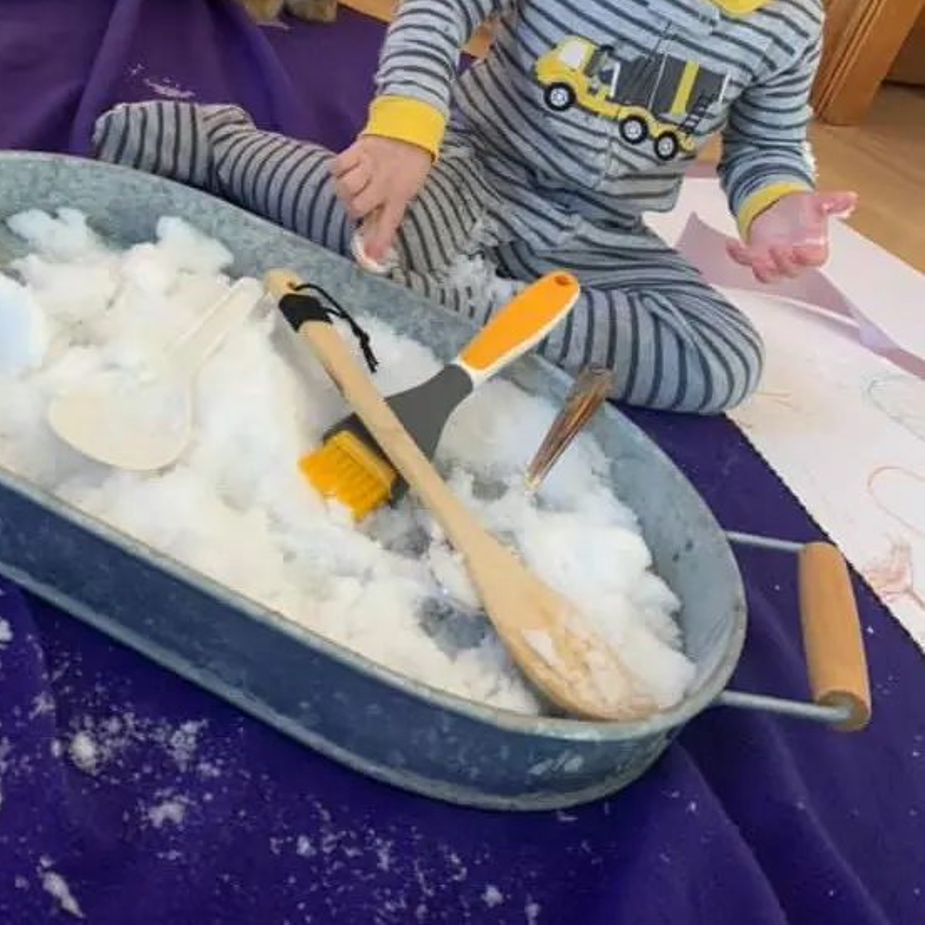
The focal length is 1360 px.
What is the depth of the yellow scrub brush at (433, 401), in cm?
61.6
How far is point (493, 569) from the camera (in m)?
0.534
